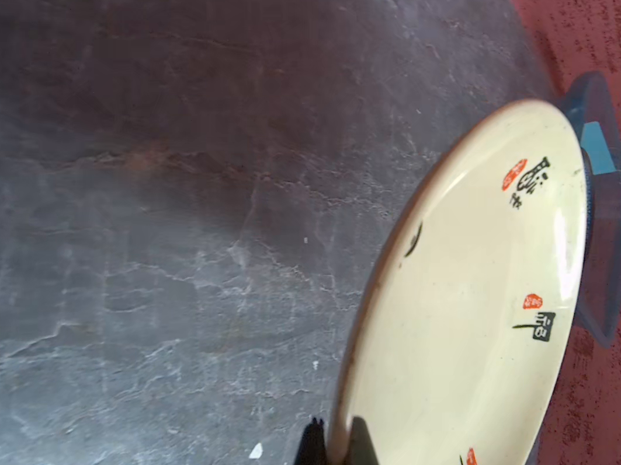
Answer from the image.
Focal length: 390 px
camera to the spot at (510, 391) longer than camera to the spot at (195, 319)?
No

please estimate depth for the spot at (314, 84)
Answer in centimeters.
Approximately 25.2cm.

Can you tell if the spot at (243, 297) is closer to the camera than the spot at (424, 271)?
No

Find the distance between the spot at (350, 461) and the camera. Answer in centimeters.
The camera is 8.0cm from the spot at (350, 461).

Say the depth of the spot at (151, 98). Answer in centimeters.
Looks like 18.5cm.

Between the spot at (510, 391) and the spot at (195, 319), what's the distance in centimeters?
15.5cm

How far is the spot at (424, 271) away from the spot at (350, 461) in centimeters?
That's roughly 5.8cm.

